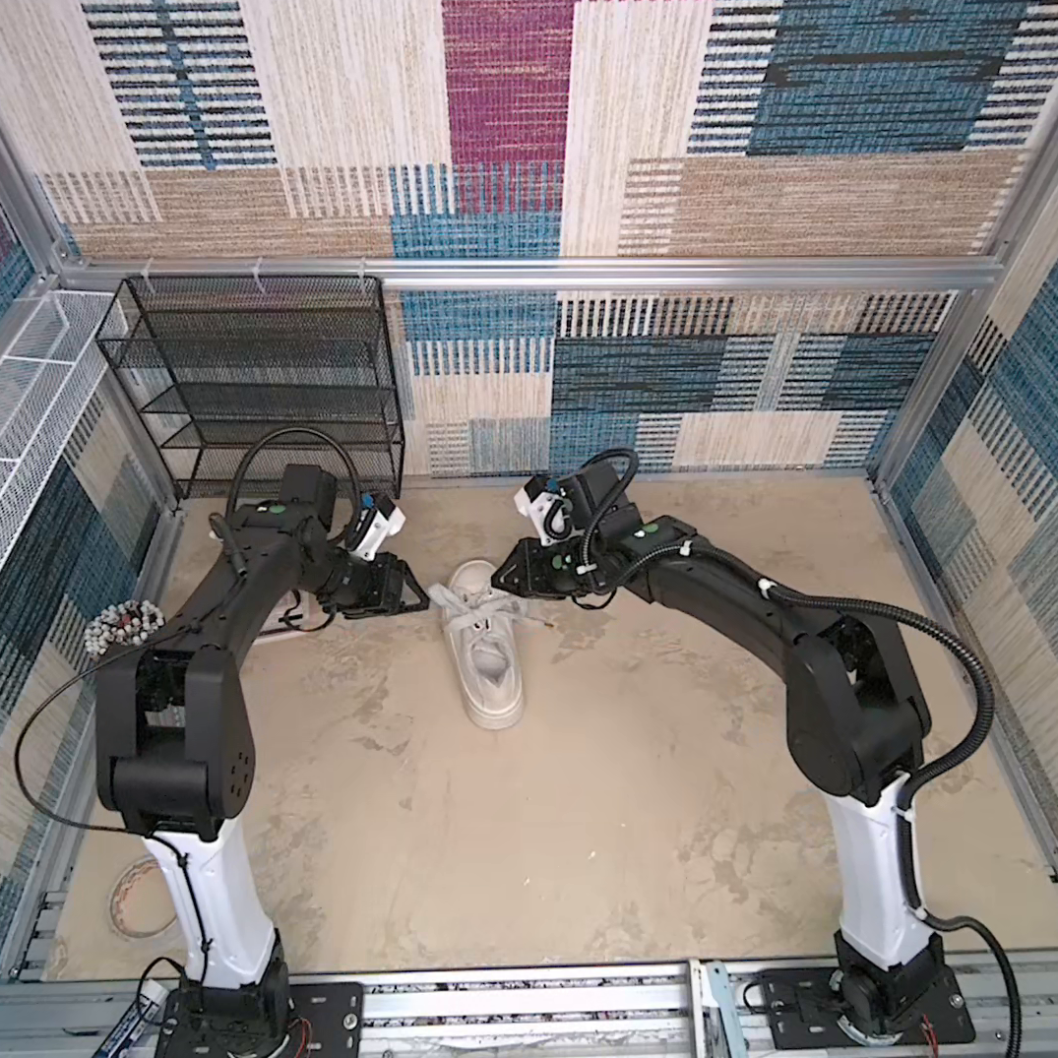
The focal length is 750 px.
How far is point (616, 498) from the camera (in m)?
0.77
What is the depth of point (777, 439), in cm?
122.0
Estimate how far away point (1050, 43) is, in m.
0.79
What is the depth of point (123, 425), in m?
1.12
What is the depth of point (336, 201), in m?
0.90
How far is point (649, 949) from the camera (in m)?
0.79
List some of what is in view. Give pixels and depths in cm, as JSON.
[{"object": "aluminium base rail", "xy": [1037, 1012], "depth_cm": 75.2}]
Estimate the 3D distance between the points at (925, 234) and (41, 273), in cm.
111.2
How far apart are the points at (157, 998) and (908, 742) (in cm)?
74.4
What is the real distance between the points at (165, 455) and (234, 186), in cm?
47.7
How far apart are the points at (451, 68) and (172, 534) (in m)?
0.79
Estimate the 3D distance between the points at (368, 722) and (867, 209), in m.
0.90
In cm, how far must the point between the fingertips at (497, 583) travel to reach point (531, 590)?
11.3
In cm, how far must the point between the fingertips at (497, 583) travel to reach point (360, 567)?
19.0
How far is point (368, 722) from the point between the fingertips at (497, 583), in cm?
24.8
